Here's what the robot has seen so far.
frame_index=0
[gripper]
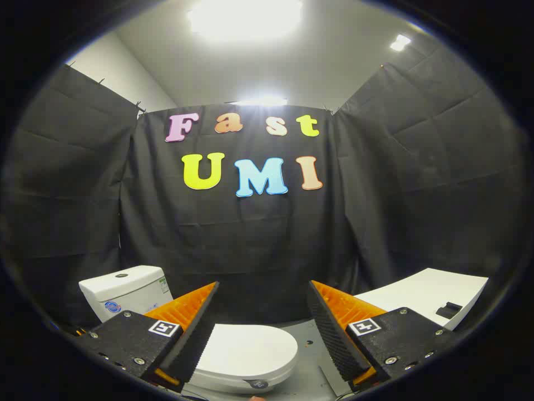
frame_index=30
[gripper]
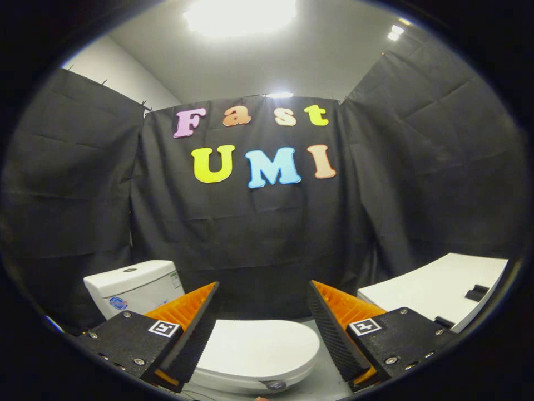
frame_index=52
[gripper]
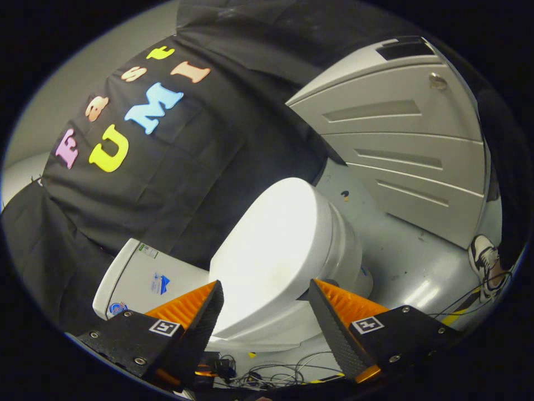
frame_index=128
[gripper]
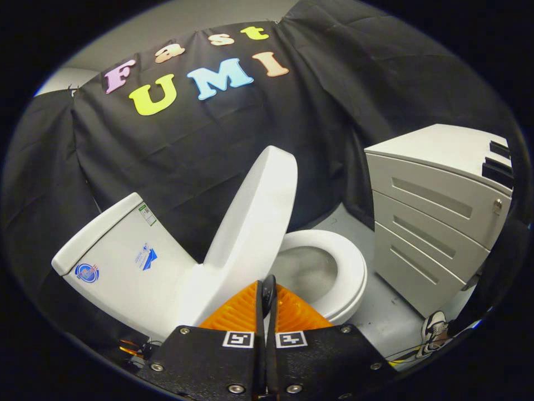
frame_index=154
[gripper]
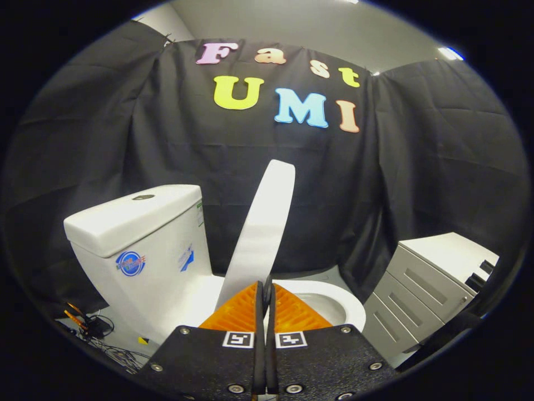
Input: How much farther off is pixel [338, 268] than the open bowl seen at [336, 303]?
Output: 0.862 metres
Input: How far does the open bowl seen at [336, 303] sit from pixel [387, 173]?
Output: 1.007 metres
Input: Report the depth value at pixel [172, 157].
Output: 0.918 metres
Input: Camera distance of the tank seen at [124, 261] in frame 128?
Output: 0.248 metres
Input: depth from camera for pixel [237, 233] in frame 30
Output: 1.092 metres
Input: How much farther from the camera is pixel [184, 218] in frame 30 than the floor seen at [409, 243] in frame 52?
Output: 0.697 metres
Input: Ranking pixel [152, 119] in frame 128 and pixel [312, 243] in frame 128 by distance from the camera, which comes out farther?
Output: pixel [152, 119] in frame 128
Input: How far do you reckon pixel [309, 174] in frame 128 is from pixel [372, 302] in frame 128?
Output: 0.883 metres
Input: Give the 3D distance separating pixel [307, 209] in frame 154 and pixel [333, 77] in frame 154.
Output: 1.241 metres
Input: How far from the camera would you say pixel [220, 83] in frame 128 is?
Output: 0.867 metres
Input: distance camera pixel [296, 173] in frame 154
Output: 1.053 metres
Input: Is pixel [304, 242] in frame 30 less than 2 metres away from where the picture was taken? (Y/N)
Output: Y
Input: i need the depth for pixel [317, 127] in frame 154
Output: 1.064 metres
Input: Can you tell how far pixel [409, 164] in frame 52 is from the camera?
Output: 0.219 metres
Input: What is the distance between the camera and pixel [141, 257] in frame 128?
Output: 0.296 metres
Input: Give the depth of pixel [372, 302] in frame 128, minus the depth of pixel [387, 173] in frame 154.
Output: -0.541 metres
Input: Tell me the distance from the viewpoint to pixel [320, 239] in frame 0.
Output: 1.182 metres
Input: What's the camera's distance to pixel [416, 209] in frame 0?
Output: 0.650 metres
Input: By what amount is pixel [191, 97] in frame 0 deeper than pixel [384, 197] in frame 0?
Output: 1.762 metres
